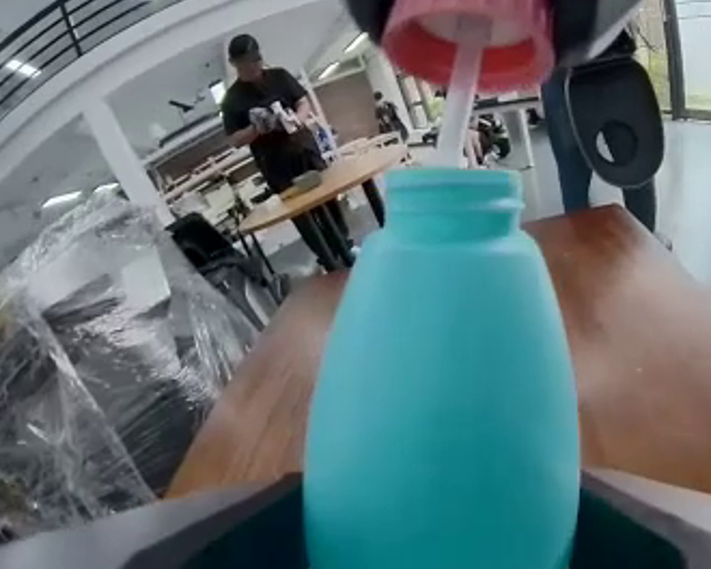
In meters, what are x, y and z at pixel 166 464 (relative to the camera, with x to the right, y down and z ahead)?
(-0.331, 0.288, 0.492)

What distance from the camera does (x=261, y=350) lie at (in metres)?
0.502

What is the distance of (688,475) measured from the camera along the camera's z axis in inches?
4.36

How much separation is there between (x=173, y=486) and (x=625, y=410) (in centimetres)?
46.0

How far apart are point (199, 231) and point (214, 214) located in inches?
99.75

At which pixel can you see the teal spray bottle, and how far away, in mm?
(442, 464), 48 mm

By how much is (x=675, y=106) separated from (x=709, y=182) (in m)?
1.956

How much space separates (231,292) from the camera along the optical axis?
130.7cm

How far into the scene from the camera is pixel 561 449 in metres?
0.050

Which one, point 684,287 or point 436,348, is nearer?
point 436,348

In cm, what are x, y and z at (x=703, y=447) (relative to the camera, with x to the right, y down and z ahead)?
(21.4, 10.1, 11.6)

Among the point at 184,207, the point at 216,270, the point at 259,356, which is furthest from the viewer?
the point at 184,207

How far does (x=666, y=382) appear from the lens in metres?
0.165

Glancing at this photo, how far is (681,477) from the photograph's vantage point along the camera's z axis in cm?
11.3

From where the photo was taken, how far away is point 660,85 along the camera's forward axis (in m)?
2.340

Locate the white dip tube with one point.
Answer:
[455, 126]

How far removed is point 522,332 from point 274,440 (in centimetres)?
32.9

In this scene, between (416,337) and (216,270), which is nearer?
(416,337)

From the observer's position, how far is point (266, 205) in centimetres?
182.8
